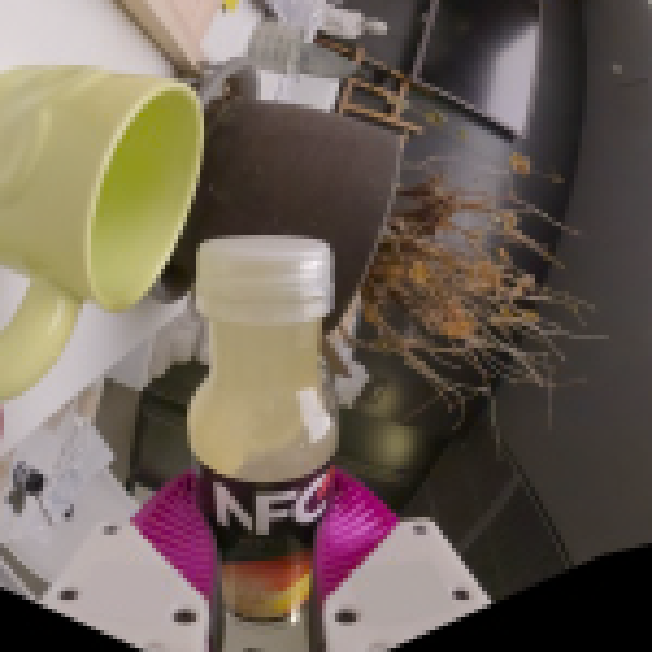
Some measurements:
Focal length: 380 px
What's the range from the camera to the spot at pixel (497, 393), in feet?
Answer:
9.1 feet
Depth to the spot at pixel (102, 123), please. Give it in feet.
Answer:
0.2 feet
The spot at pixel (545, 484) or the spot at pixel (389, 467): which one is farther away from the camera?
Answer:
the spot at pixel (389, 467)
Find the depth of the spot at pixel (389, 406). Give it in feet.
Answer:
9.8 feet
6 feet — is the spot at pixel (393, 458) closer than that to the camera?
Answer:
no
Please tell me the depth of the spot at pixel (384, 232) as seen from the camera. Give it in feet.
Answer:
1.2 feet
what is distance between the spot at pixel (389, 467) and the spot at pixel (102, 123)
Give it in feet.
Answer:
11.7 feet
